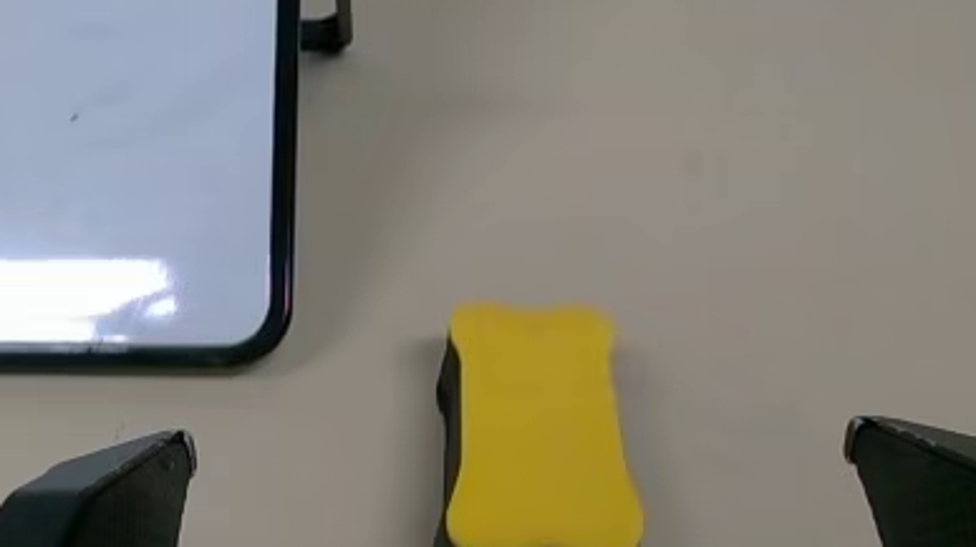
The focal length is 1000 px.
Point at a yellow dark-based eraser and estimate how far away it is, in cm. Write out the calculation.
Pixel: (540, 528)
Opposite edges: (445, 457), (624, 462)
Apparent size = sqrt((624 - 445)^2 + (462 - 457)^2) = 179 px
Physical size: about 3.4 cm
Distance = focal length * physical size / apparent size = 1000 * 3.4 / 179 = 19.0 cm
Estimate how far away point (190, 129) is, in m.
0.231
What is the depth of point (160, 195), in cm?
22.7
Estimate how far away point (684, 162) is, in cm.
28.6
